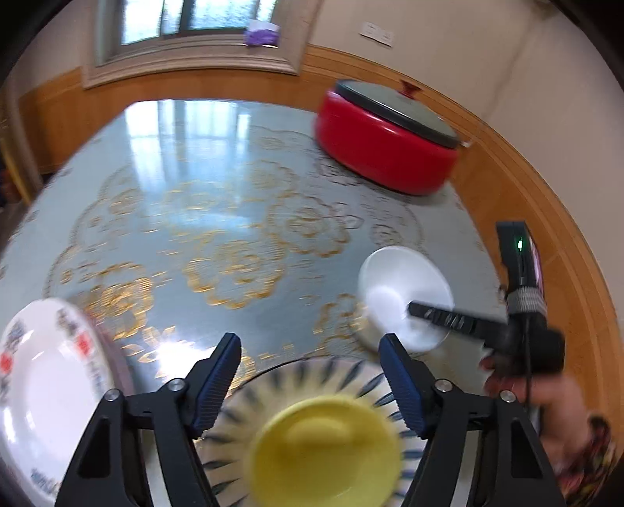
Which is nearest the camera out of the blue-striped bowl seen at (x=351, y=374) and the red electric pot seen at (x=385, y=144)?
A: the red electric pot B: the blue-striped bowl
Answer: B: the blue-striped bowl
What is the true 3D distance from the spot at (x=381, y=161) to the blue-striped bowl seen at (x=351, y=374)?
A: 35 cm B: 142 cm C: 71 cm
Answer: A: 35 cm
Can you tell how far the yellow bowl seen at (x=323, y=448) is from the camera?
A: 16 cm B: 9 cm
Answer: A: 16 cm
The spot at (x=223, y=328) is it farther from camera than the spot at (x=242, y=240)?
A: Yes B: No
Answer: B: No
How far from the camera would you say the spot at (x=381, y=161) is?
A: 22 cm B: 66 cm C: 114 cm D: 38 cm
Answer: D: 38 cm
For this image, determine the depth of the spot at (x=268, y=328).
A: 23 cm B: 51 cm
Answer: A: 23 cm
